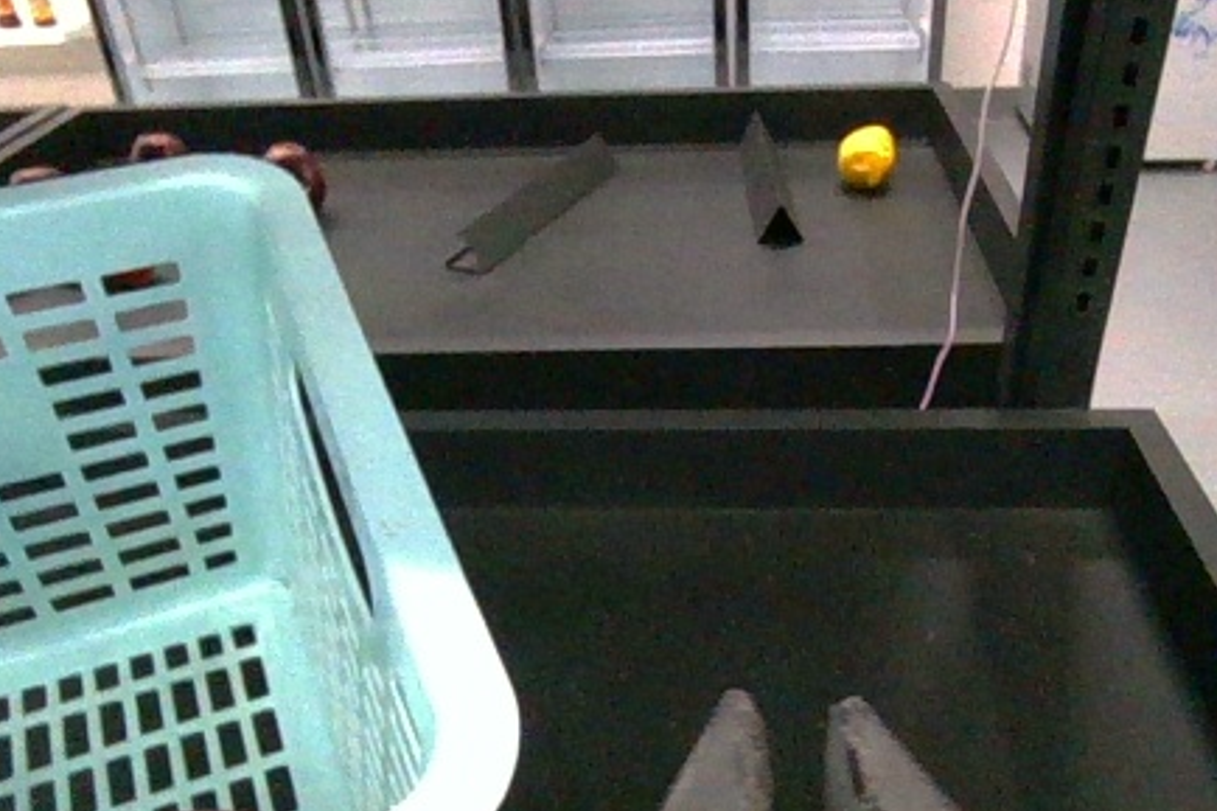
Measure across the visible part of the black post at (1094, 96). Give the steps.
Actual size ≈ 6.7 cm
Edge pixels: (1042, 85), (1152, 109)
Apparent size = √((1152 − 1042)² + (109 − 85)²) = 113 px
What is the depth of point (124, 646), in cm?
46.6
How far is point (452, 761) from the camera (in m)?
0.22
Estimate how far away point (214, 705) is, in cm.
45.6
